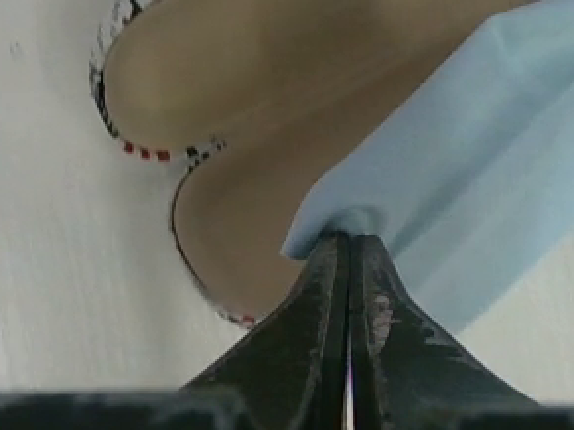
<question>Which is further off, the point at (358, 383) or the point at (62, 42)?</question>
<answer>The point at (62, 42).</answer>
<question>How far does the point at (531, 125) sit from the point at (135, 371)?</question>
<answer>Approximately 12.6 cm.</answer>
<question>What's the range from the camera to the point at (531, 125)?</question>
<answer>Approximately 14.6 cm.</answer>
